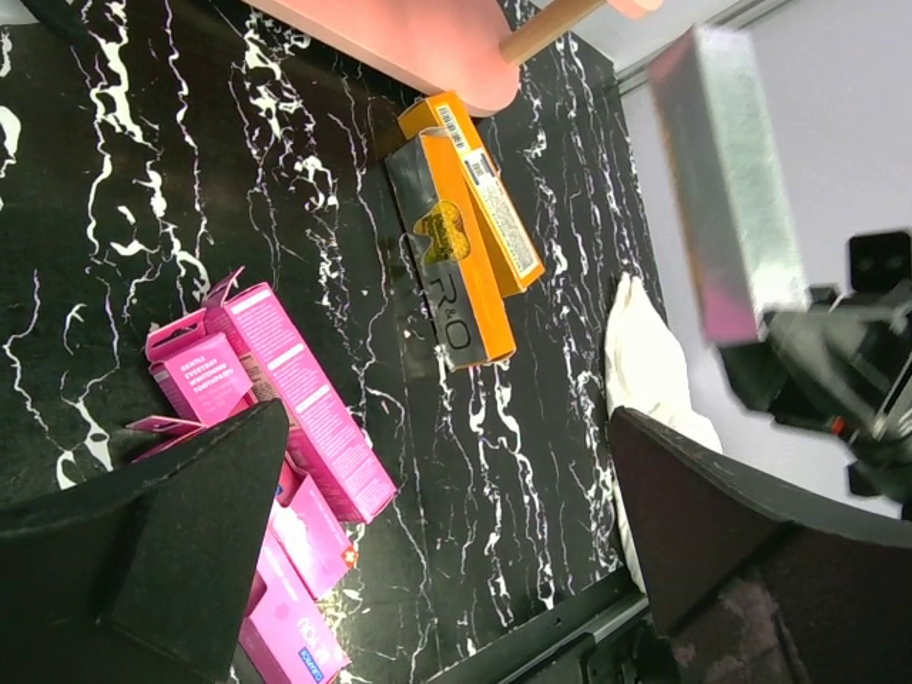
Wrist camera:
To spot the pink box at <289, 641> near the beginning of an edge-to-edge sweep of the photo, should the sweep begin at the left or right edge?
Left
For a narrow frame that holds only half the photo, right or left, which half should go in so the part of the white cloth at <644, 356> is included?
Right
